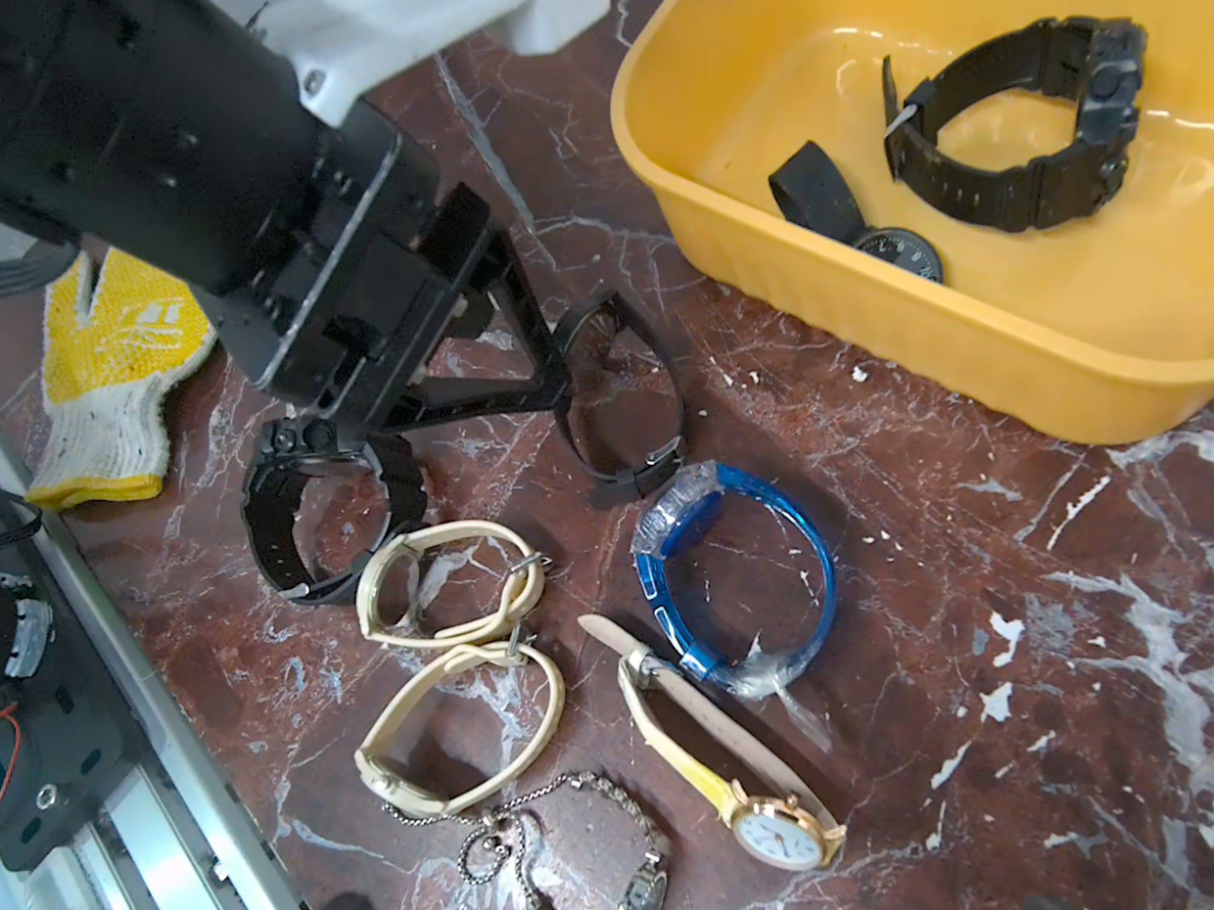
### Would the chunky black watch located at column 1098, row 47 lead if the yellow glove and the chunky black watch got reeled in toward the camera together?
yes

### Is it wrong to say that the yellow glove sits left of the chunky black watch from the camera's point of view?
no

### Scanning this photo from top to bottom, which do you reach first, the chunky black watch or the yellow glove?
the chunky black watch

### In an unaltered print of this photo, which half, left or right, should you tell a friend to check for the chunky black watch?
right

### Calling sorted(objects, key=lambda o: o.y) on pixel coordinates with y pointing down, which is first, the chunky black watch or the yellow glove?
the chunky black watch

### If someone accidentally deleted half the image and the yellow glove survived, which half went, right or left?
right

